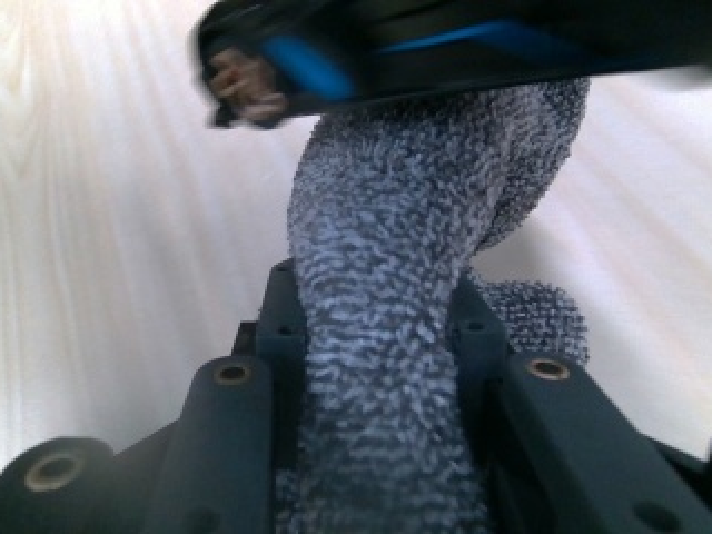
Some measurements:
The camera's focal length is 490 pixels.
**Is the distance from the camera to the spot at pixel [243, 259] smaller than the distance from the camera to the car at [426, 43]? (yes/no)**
no

